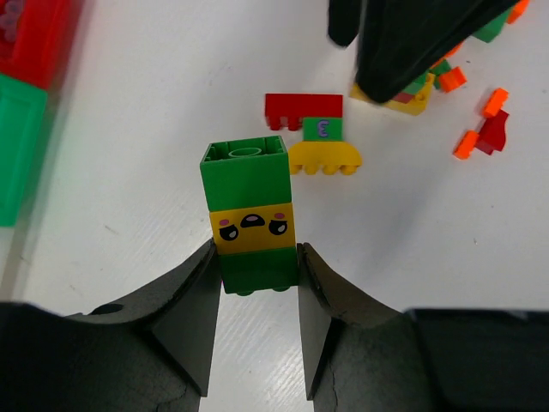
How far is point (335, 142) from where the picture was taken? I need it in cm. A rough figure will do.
Around 27 centimetres.
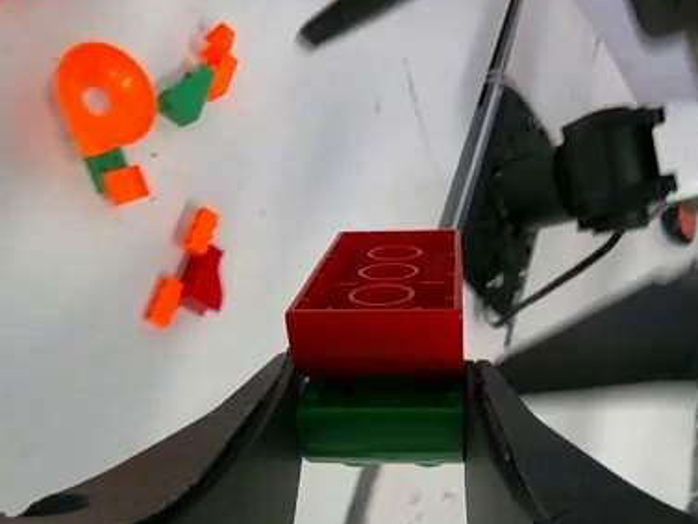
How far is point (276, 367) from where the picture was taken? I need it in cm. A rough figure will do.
Around 14 centimetres.
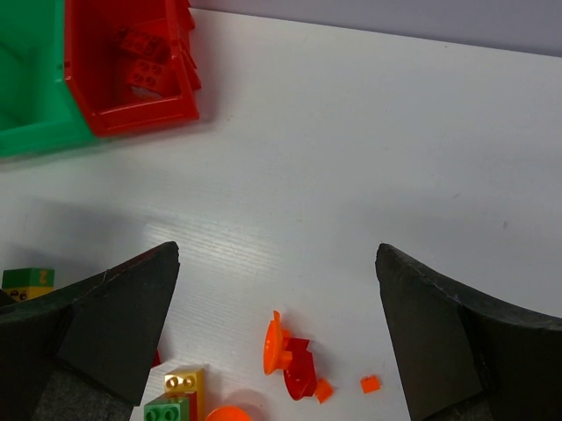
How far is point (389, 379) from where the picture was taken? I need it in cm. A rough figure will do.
Around 32 centimetres.
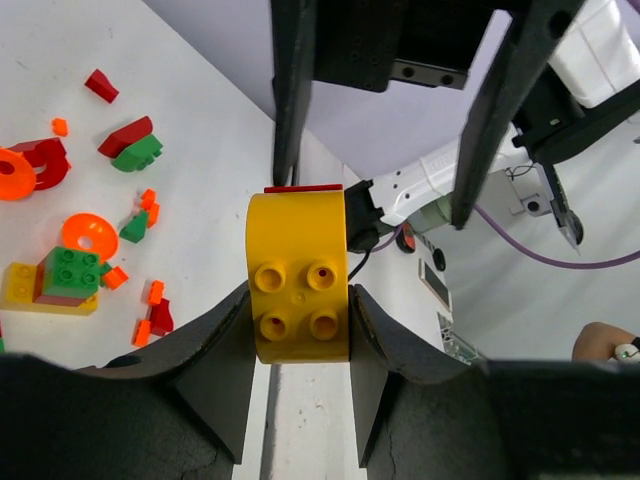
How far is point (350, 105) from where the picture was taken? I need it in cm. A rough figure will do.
Around 76 centimetres.
